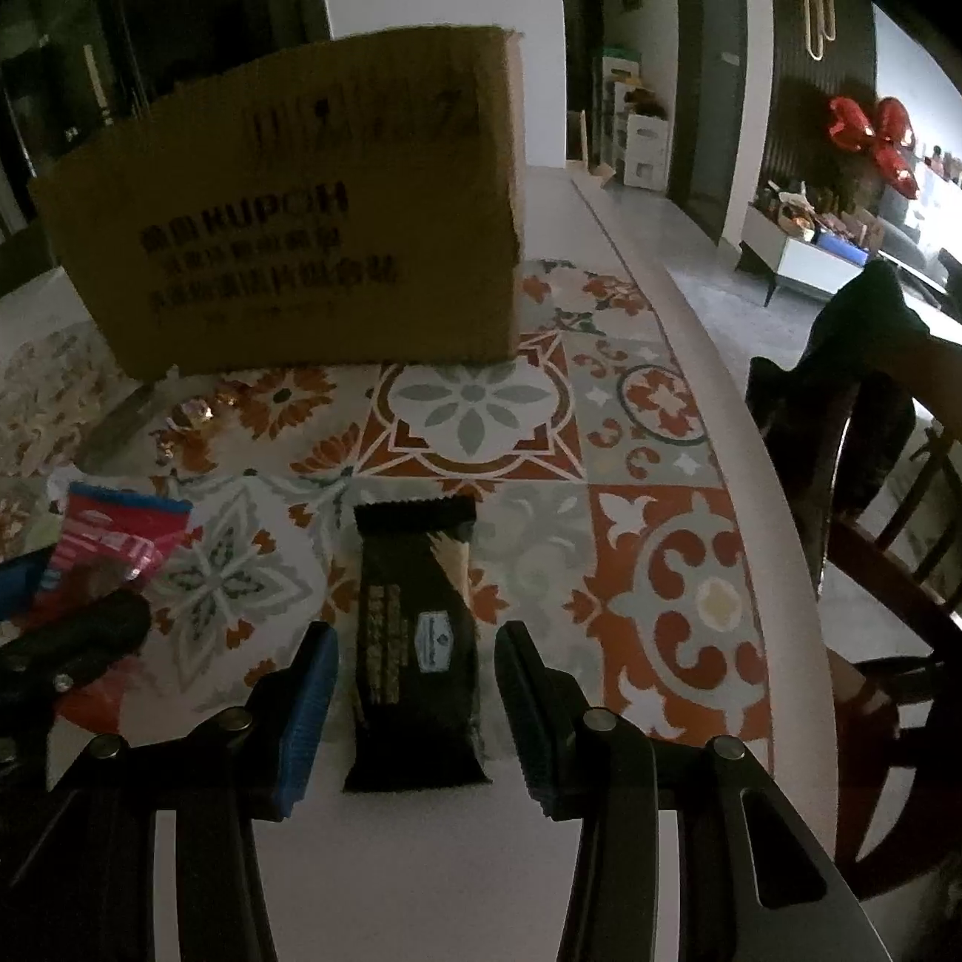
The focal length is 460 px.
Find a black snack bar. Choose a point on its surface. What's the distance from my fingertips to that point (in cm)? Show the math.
Where the fingertips would meet: at (420, 635), depth ≈ 12.9 cm
Black snack bar: at (417, 630), depth ≈ 13.1 cm
Ahead = object depth - fingertip depth = 13.1 - 12.9 = 0.2 cm
Right of the fingertips ≈ -0.1 cm
Down from the fingertips ≈ -0.1 cm
Straight-line distance = √(ahead² + right² + down²) = √(0.2² + (-0.1)² + (-0.1)²) = 0.2 cm
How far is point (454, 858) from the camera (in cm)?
10.0
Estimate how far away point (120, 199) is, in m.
0.133
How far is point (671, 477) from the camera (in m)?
0.162
